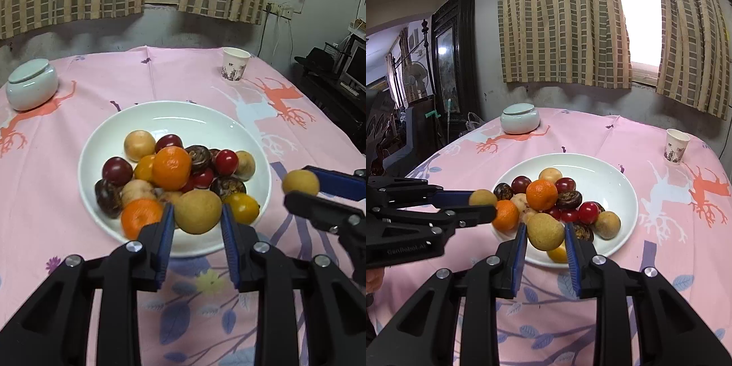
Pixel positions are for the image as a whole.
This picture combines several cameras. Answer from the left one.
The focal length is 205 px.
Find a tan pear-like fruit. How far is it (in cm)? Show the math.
Position in the image: (197, 211)
Endpoints: (174, 215), (221, 208)
Span in pixels = sqrt((221 - 174)**2 + (215 - 208)**2) = 48 px
Actual span ~ 2.7 cm
Distance from the camera = focal length * actual span / span in pixels = 205 * 2.7 / 48 = 11.5 cm
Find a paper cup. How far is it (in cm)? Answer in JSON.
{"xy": [235, 64], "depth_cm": 46.6}
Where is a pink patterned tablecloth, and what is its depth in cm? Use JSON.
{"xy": [30, 177], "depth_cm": 22.9}
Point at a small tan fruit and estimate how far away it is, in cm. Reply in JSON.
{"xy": [301, 181], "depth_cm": 12.4}
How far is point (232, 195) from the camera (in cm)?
21.1
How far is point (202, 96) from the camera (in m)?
0.438
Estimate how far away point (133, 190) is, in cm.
21.1
